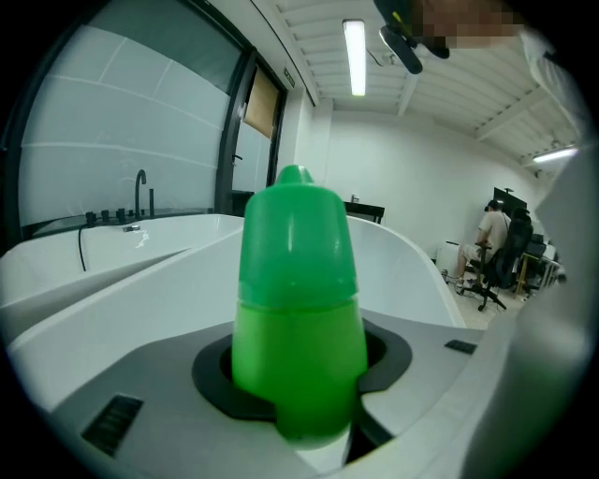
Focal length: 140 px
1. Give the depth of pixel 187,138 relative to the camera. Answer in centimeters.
78.7
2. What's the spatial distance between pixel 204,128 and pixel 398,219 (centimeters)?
286.9
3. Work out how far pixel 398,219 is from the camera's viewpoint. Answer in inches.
84.3
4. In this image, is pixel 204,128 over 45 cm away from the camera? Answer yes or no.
yes
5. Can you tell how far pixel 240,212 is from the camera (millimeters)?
1580
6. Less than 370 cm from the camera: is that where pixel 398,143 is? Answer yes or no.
yes
